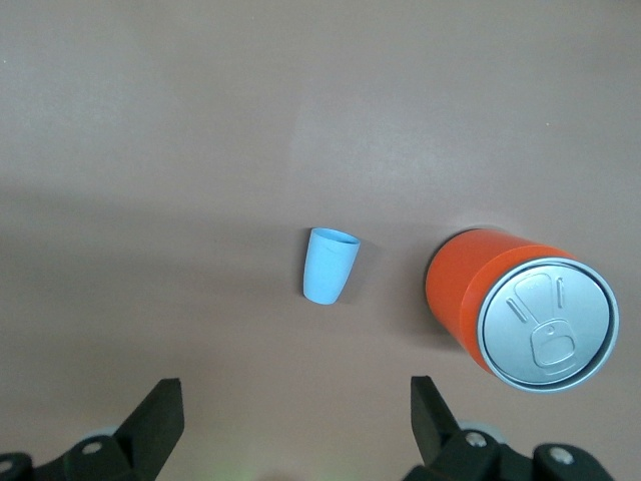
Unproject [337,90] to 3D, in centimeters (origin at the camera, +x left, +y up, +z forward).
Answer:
(-2.1, 23.3, 59.5)

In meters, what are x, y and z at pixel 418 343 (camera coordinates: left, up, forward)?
(-0.163, -0.174, 0.665)

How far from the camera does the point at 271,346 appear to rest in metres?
0.667

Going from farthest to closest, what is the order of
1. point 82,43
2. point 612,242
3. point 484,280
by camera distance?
1. point 612,242
2. point 82,43
3. point 484,280

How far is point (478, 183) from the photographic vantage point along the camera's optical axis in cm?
61.8

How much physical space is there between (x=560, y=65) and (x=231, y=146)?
0.520m

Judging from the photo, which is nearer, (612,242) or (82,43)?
(82,43)

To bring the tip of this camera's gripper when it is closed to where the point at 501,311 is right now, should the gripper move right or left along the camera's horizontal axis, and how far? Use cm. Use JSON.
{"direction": "right", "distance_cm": 21.4}

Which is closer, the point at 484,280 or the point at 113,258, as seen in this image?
the point at 484,280

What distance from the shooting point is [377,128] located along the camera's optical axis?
604 mm

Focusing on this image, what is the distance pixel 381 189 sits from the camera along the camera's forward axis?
2.037 ft

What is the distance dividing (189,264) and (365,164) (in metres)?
0.330

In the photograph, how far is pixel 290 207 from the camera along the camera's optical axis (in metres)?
0.626

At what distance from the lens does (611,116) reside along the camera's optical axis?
0.598 meters

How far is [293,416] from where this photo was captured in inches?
27.13

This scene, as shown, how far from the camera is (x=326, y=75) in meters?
0.591

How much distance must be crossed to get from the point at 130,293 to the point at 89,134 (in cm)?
26.3

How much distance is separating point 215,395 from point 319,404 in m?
0.185

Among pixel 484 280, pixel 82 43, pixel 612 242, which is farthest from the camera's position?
pixel 612 242

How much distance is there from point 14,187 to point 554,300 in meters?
0.798

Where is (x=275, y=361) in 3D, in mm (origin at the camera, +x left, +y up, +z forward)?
(82, -207, 672)

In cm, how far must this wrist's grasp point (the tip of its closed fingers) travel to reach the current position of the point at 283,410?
57.9

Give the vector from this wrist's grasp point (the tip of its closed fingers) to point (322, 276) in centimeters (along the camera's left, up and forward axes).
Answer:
(-0.9, 0.8, 42.2)

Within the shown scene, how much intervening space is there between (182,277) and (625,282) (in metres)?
0.741

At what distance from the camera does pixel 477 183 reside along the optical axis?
61.8 cm

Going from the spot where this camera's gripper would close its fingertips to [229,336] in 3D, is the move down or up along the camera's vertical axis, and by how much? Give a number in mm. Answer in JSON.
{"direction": "down", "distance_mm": 102}
